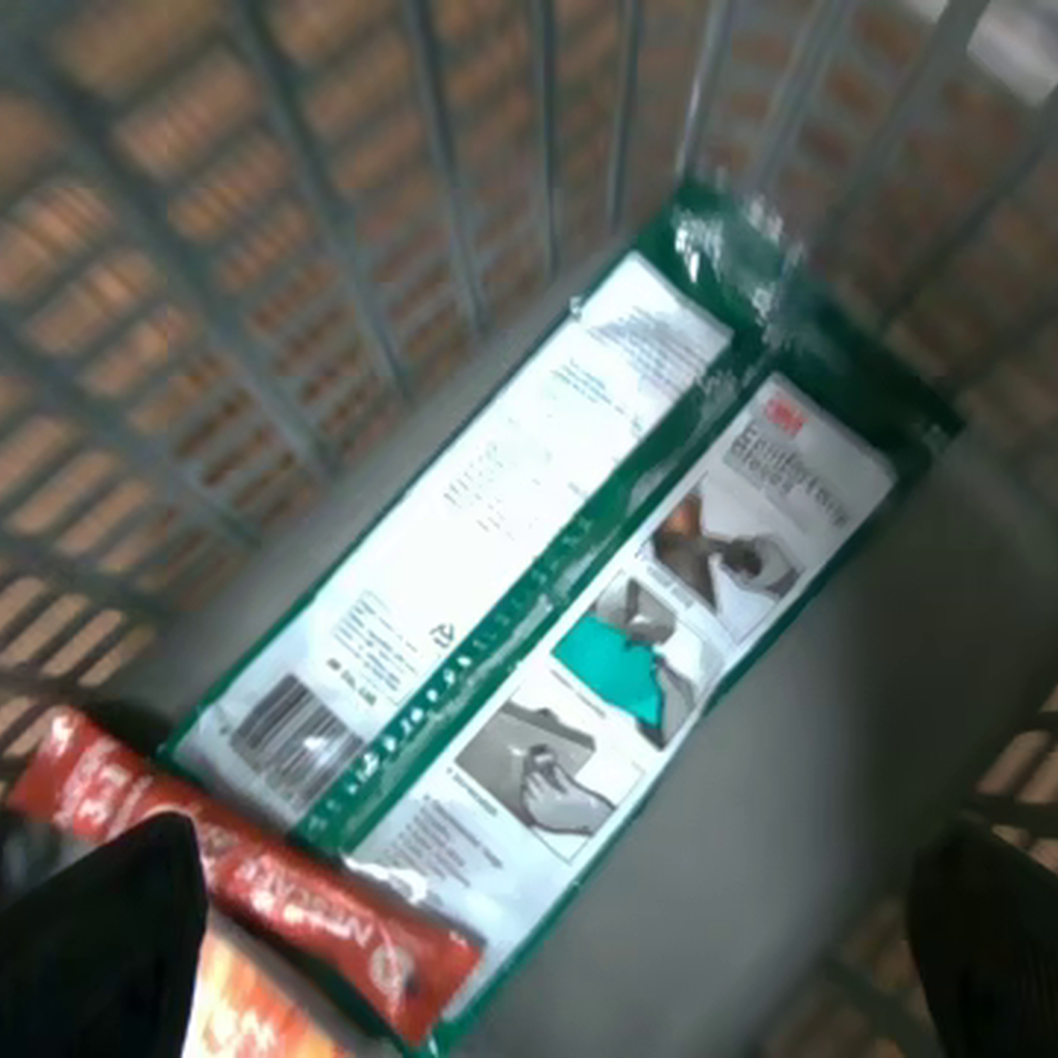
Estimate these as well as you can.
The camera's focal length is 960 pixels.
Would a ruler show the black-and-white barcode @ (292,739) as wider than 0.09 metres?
No
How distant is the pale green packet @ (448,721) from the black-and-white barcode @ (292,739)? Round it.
5 centimetres
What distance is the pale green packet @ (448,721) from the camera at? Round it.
32 centimetres
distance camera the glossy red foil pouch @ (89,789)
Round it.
30 centimetres
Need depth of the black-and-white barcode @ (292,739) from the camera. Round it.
32 centimetres
